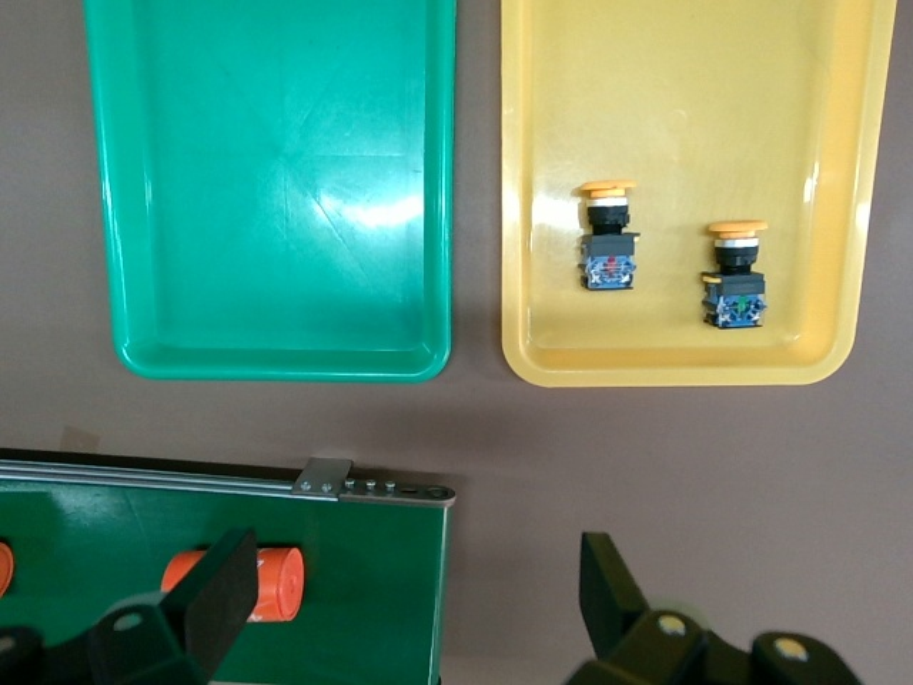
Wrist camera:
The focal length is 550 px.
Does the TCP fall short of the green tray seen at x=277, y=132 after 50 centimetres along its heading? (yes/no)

no

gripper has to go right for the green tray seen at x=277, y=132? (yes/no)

no

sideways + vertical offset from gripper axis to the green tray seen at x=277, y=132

12.2 centimetres to the left, 18.8 centimetres up

